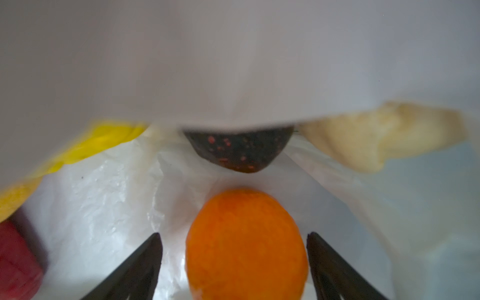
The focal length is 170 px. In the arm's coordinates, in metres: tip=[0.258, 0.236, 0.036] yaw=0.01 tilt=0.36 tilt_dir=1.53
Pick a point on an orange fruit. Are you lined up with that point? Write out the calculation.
Orange fruit: pixel (246, 246)
Where the gripper would land: (232, 240)
Offset right in the picture ≈ 0.006 m
Offset up in the picture ≈ 0.008 m, after correcting for the viewing angle (in raw pixels, the point is below the landing spot)
Picture right, in the arm's axes = (cos(yaw), sin(yaw)) = (cos(0.01), sin(0.01)) = (1.000, 0.010)
Picture up, in the arm's axes = (-sin(yaw), cos(yaw)) = (-0.010, 1.000)
Move = offset right × picture right + offset up × picture up = 0.006 × (1.000, 0.010) + 0.008 × (-0.010, 1.000) = (0.006, 0.008) m
Goal = tip + move = (0.258, 0.236) + (0.006, 0.008) = (0.264, 0.244) m
Distance to move = √(0.006² + 0.008²) = 0.010 m
Lined up (within 0.02 m)? 0.010 < 0.02, so yes
